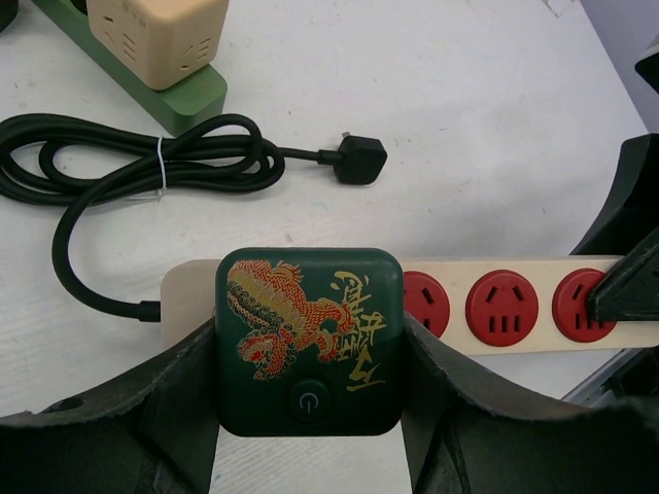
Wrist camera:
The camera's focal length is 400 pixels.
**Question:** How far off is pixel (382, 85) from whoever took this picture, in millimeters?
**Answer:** 376

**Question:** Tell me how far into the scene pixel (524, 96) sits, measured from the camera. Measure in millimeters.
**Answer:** 473

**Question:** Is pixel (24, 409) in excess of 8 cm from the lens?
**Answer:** yes

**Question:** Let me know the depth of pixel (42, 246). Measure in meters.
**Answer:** 0.223

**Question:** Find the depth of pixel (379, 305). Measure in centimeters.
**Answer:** 11.5

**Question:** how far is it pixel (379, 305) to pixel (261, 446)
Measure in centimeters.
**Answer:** 4.8

